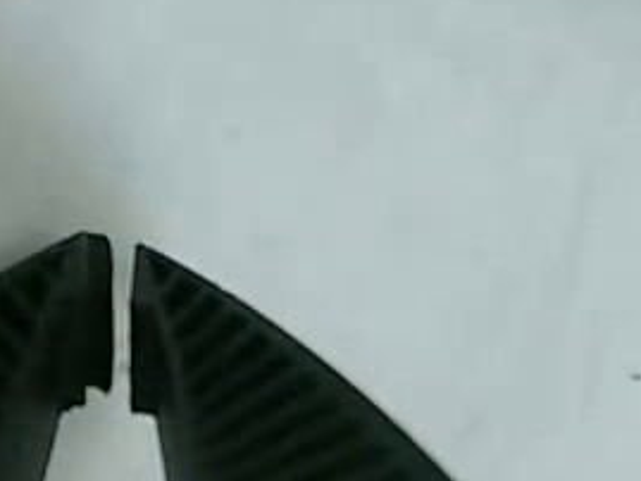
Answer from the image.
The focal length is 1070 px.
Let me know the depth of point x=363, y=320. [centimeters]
~13.9 cm
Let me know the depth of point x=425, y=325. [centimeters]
~14.1 cm
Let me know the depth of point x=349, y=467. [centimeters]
~9.5 cm
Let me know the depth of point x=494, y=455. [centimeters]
~14.7 cm
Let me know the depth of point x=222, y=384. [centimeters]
~10.3 cm
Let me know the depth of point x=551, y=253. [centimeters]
~14.5 cm
